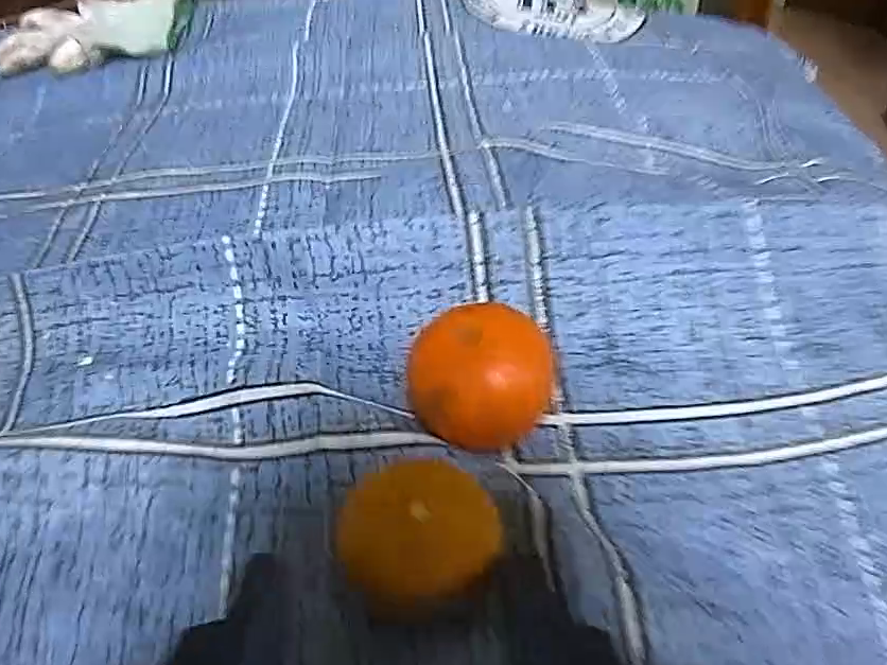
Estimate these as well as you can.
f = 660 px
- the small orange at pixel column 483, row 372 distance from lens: 14 centimetres.
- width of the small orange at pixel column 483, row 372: 3 centimetres.
